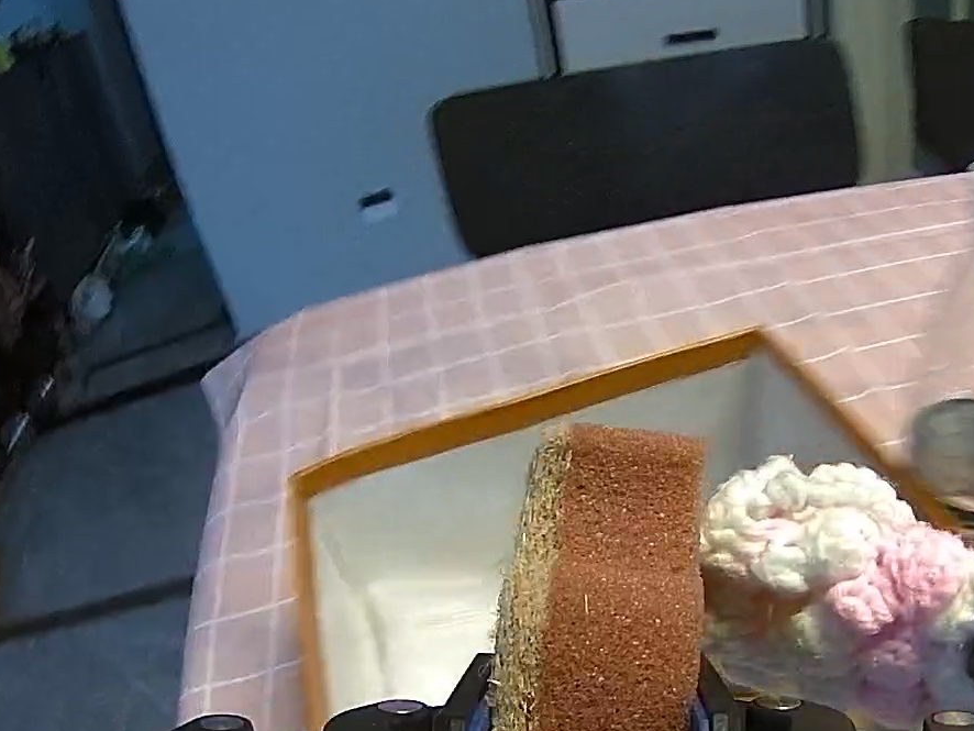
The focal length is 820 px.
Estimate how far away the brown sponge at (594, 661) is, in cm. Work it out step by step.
Real size ~ 3.1 cm
Edge pixels: (496, 657), (697, 667)
Apparent size = sqrt((697 - 496)**2 + (667 - 657)**2) = 201 px
Depth = focal length * real size / apparent size = 820 * 3.1 / 201 = 12.6 cm
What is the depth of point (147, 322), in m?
2.48
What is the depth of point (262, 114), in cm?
171.2
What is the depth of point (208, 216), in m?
1.84
